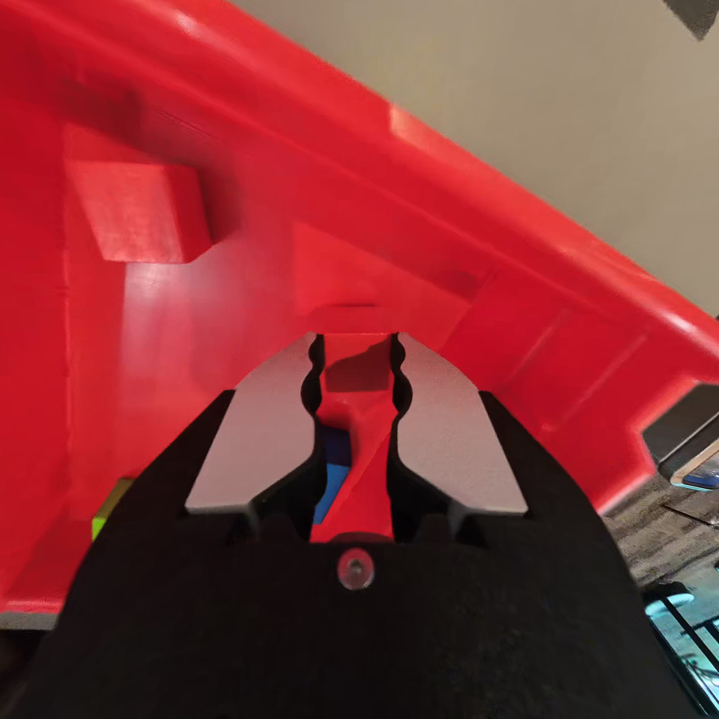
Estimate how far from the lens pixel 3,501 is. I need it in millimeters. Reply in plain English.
The estimated depth of pixel 3,501 from the camera is 145 millimeters.
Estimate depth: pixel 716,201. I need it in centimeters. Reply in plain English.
Seen from the camera, pixel 716,201 lies at a depth of 15.2 centimeters.
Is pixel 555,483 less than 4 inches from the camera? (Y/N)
Y.
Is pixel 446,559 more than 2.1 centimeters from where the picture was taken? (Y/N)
Y.
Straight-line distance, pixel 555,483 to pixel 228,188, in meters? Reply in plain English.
The Euclidean distance from pixel 555,483 to pixel 228,188 measures 0.150 meters.
